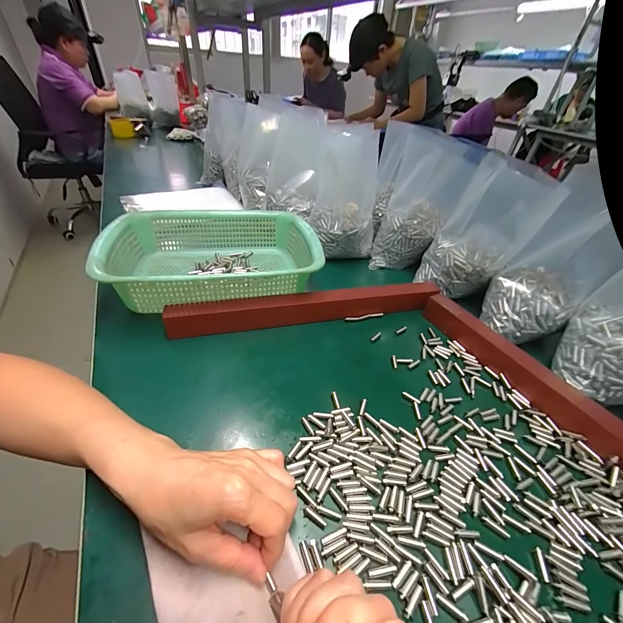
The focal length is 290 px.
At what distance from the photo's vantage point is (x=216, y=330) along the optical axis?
14.99 inches

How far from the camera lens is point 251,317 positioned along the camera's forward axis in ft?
1.25

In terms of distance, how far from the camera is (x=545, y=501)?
9.93 inches

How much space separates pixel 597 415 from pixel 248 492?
14.23 inches

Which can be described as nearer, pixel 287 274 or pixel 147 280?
pixel 147 280

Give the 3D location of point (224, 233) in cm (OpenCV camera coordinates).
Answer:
(-16.2, -14.4, 53.2)

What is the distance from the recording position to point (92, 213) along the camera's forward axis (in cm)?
213.2

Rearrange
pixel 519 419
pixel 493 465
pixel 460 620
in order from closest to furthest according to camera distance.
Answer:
1. pixel 460 620
2. pixel 493 465
3. pixel 519 419

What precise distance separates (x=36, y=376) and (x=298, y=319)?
28.2 centimetres

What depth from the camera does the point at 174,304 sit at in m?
0.37

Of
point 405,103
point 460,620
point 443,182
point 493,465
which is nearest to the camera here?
point 460,620

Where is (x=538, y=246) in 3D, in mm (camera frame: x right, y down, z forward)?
(298, -85, 376)

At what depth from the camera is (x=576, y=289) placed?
40.2 centimetres

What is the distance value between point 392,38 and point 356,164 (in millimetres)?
1148

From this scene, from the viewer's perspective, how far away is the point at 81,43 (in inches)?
58.49

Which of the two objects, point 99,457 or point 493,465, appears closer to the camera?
point 99,457

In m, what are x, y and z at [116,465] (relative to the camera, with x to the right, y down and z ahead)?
(-0.138, 0.109, 0.204)

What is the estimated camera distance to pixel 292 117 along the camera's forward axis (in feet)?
1.78

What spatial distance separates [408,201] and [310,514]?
1.573 feet

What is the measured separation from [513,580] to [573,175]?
40.6 cm

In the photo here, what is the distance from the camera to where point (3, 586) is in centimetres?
28.6

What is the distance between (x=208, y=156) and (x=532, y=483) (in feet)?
3.13

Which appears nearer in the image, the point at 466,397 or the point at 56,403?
the point at 56,403
